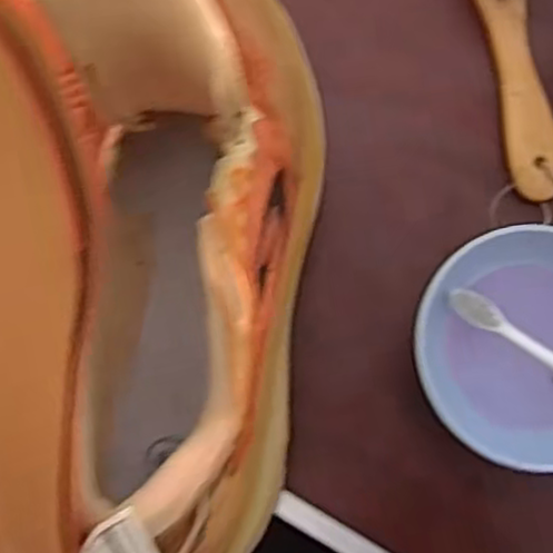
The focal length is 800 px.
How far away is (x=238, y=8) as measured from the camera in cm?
39.6

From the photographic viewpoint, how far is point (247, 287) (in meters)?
0.34

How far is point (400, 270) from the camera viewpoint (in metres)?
0.44

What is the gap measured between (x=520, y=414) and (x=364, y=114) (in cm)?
18.9

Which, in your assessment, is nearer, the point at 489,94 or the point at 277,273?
the point at 277,273

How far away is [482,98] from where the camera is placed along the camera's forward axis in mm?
445

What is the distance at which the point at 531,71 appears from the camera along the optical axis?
1.400ft

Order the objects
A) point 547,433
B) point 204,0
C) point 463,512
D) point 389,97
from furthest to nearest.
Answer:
point 389,97 > point 463,512 > point 547,433 > point 204,0

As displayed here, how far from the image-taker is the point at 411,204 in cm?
44.6

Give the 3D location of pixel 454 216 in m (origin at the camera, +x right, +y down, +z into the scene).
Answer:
(0.099, -0.033, 0.438)

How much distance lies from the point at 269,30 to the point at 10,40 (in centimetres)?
15.3

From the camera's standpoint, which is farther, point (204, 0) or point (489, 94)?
point (489, 94)

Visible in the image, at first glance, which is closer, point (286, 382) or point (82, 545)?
point (82, 545)

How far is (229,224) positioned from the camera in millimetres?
346

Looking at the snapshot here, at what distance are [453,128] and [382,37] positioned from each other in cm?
6.9

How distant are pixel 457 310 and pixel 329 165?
0.11 meters

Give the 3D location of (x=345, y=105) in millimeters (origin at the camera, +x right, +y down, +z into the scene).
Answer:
(40, -99, 458)

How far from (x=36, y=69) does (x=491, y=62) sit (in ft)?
0.86

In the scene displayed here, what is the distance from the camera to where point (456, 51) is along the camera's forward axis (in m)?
0.45

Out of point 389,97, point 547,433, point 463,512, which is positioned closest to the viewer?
point 547,433

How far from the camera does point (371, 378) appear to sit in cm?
43.1

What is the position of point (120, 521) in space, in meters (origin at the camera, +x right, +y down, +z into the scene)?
(-0.055, 0.088, 0.308)

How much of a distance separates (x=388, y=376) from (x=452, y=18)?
0.21 m
